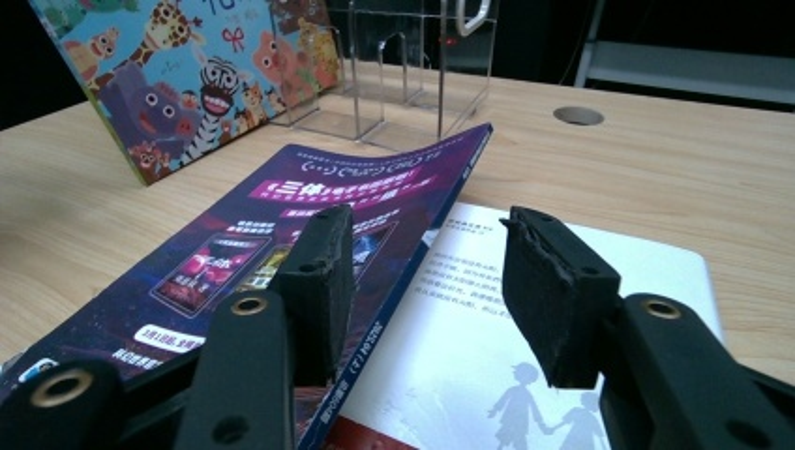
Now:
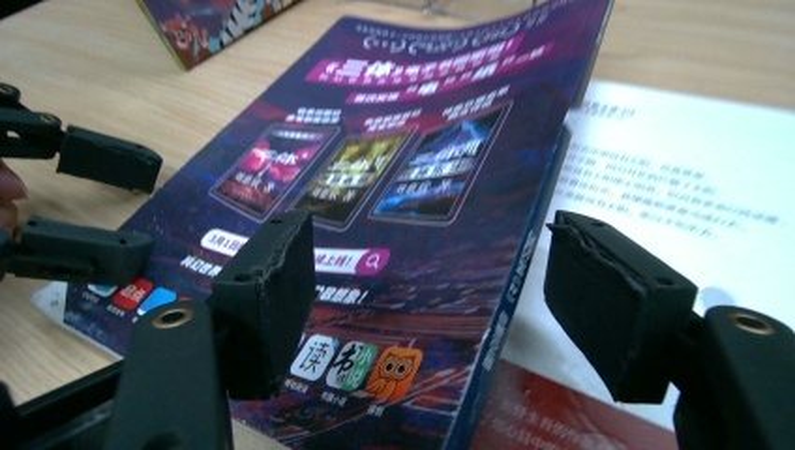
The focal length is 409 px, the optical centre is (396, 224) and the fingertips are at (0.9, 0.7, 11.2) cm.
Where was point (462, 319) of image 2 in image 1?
[311, 389]
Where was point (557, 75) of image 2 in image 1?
[430, 203]
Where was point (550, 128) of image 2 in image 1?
[412, 243]
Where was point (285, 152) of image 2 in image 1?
[222, 258]
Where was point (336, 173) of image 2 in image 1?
[261, 276]
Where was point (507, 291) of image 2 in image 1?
[349, 365]
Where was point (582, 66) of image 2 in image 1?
[446, 196]
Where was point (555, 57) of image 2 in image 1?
[434, 187]
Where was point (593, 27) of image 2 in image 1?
[463, 165]
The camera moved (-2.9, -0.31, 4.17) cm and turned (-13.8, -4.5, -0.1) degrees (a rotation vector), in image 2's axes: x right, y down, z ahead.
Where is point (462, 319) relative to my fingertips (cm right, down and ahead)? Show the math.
In image 1: (311, 389)
Lens distortion: small
With the camera's turn undone = (311, 389) rotated by (13.8, 4.5, 0.1) degrees = (348, 281)
Parallax in x = 348 - 462 = -114 px
Pixels from centre = 348 - 396 = -48 px
Depth = (focal length * move right - pixels from centre * move ahead) / parallax = (409 * (-2.9) - (-48) * 4.17) / (-114) = (-1186.1 - (-200.16)) / (-114) = -985.94 / (-114) = 8.6 cm
Right of the camera = (x - centre x) * depth / focal length = (462 - 396) * 8.6 / 409 = 1.4 cm
Down from the camera = (y - centre y) * depth / focal length = (319 - 224) * 8.6 / 409 = 2.0 cm
Offset = (right, down, depth) - fingertips = (1.4, 2.0, 8.6) - (0.9, 0.7, 11.2) = (0.5, 1.3, -2.6) cm
Between the fingers? maybe
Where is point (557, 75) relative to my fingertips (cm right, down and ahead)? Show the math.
In image 1: (430, 203)
Lens distortion: small
With the camera's turn undone = (430, 203) rotated by (13.8, 4.5, 0.1) degrees = (465, 100)
Parallax in x = 465 - 557 = -92 px
Pixels from centre = 465 - 396 = 69 px
Depth = (focal length * move right - pixels from centre * move ahead) / parallax = (409 * (-2.9) - 69 * 4.17) / (-92) = (-1186.1 - 287.73) / (-92) = -1473.83 / (-92) = 16.0 cm
Right of the camera = (x - centre x) * depth / focal length = (557 - 396) * 16.0 / 409 = 6.3 cm
Down from the camera = (y - centre y) * depth / focal length = (75 - 224) * 16.0 / 409 = -5.8 cm
Offset = (right, down, depth) - fingertips = (6.3, -5.8, 16.0) - (0.9, 0.7, 11.2) = (5.4, -6.5, 4.8) cm
Between the fingers? no
